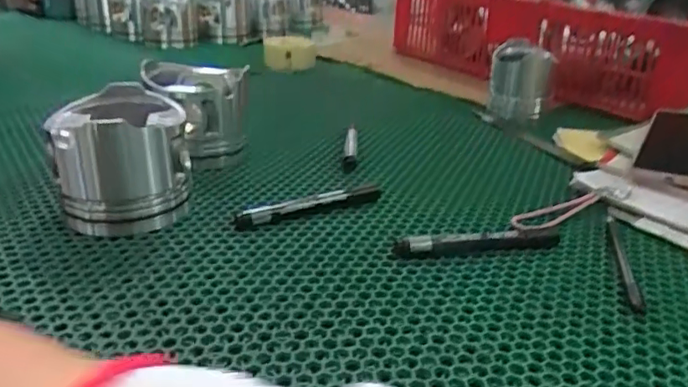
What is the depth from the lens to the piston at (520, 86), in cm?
80.6
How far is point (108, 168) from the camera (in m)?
0.443
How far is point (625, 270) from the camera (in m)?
0.459
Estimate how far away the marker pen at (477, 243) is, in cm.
46.7
